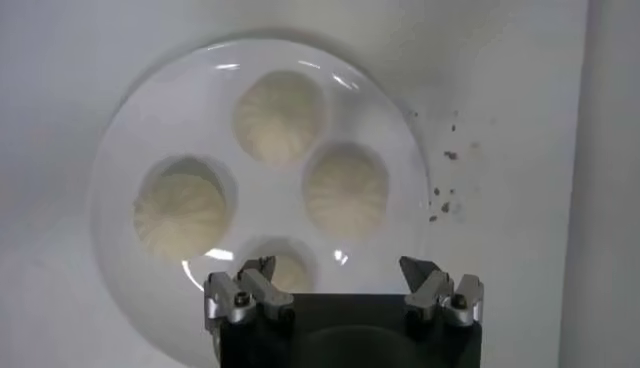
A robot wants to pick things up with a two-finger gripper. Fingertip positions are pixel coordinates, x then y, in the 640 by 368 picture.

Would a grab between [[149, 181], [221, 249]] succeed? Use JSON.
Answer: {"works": true}

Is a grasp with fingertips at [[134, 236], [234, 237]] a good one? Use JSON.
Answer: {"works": true}

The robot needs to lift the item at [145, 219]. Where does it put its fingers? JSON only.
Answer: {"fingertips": [[166, 168], [202, 261]]}

